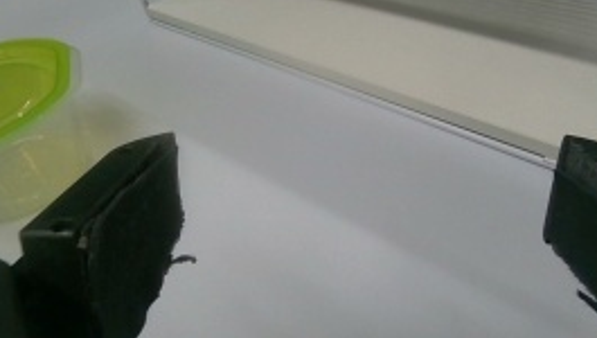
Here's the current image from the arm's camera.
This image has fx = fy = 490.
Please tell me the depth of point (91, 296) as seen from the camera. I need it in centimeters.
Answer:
6.8 centimeters.
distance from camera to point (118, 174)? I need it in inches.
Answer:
3.2 inches.
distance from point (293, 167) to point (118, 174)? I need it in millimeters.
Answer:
192 millimeters.
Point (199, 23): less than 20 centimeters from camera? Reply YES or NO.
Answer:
NO.
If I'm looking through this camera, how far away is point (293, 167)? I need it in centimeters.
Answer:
27.1 centimeters.
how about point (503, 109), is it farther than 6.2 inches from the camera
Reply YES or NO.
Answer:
YES.
